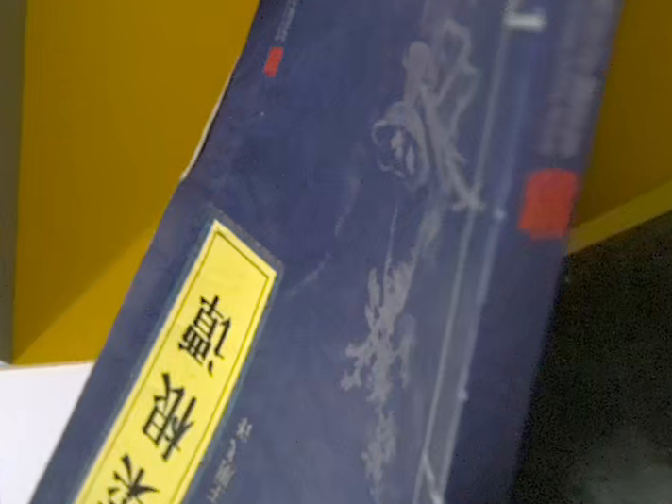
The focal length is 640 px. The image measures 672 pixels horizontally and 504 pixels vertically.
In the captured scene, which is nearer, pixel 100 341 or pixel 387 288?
pixel 387 288

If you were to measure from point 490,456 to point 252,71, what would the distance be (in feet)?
0.417

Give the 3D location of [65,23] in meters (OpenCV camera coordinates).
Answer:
(-0.102, -0.084, 0.259)

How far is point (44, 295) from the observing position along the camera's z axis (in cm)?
23.5

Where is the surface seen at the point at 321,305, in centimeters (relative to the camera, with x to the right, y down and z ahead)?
(-0.2, 1.0, 13.3)

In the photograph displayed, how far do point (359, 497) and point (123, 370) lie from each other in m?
0.095

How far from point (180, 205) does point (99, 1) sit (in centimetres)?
12.4

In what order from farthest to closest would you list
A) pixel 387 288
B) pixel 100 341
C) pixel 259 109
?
pixel 100 341, pixel 259 109, pixel 387 288

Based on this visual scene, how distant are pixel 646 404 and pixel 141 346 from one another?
0.128m

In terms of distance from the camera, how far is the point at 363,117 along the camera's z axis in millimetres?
129

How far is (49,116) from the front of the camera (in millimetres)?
249

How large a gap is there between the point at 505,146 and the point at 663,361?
5.6 centimetres

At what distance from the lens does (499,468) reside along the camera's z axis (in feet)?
0.250

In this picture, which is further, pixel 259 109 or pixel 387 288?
pixel 259 109

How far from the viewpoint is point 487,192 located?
0.245 ft

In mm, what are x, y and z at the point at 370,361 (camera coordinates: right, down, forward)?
(7, 17, 111)

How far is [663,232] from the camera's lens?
103 mm

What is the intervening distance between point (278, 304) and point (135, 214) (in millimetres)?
120

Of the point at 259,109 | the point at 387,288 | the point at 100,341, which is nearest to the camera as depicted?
the point at 387,288

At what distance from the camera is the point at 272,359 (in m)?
0.143

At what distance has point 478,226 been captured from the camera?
0.075m

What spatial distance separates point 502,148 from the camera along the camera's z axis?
0.073 metres
